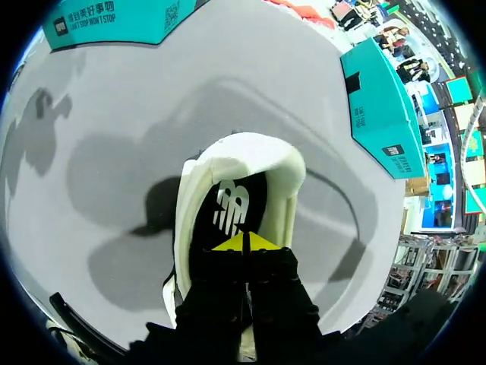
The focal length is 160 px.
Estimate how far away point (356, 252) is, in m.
0.281
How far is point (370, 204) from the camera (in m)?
0.309
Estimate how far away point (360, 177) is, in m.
0.290
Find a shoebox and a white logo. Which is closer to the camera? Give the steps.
Shoebox: at (370, 96), depth: about 23.8 cm
White logo: at (233, 199), depth: about 13.8 cm
Comparison: 13.8 < 23.8
Closer to the camera: white logo
